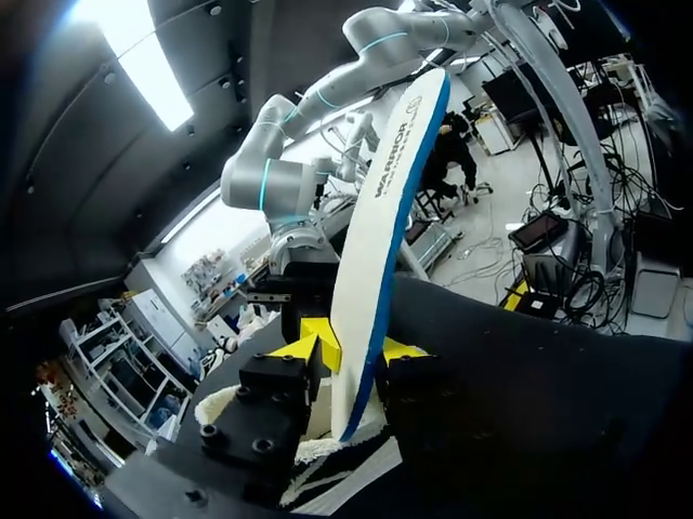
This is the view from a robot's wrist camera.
Depth reading at the spot at (174, 378)? 2.264 meters from the camera.
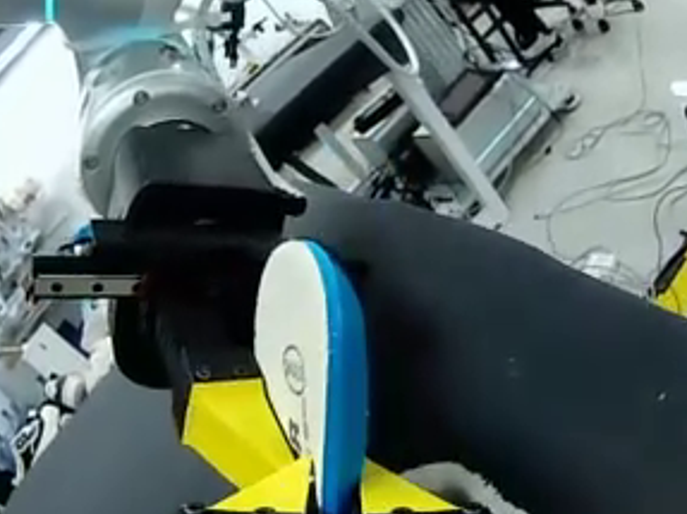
Depth reading at the insole at (293, 345)? 0.126 meters from the camera.
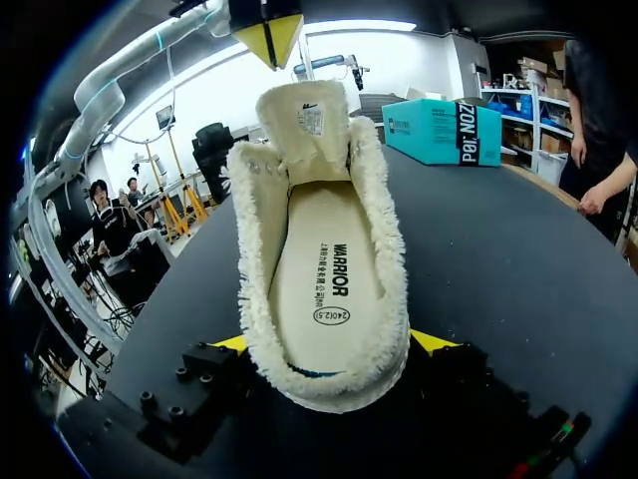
Depth reading at the spot at (183, 236)? 2.569 meters from the camera.
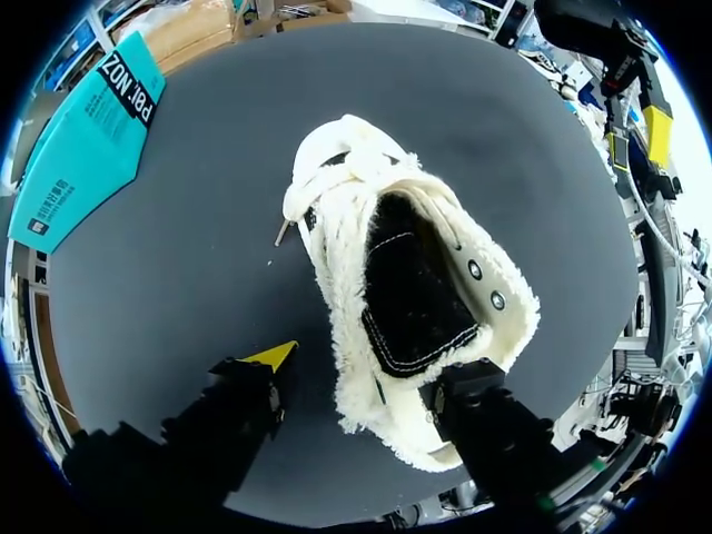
Depth reading at the spot at (502, 296)? 0.086 meters from the camera.
